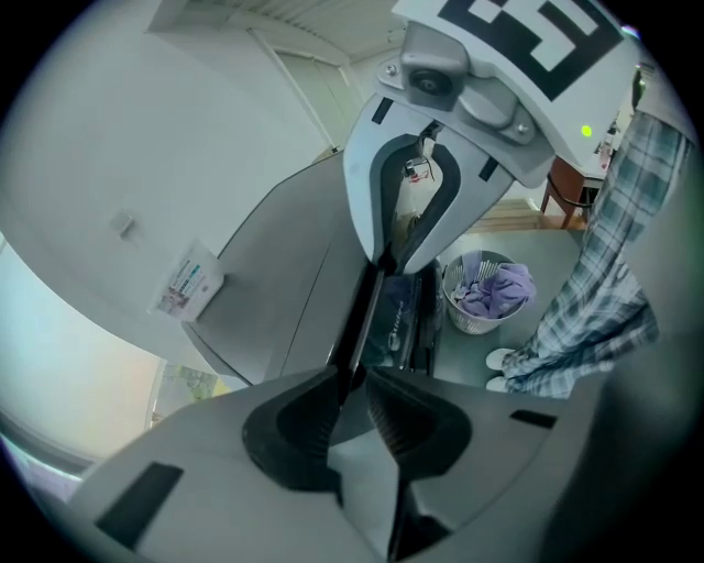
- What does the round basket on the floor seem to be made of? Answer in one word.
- Plastic
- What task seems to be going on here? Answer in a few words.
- Doing laundry with robotic grippers
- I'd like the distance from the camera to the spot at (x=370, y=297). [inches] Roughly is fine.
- 5 inches
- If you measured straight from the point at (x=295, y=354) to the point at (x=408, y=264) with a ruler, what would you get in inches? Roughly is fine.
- 5 inches
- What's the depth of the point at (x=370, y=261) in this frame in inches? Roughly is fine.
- 6 inches
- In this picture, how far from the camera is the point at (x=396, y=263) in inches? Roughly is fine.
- 5 inches
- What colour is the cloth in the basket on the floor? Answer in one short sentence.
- The cloth in the basket is light purple.
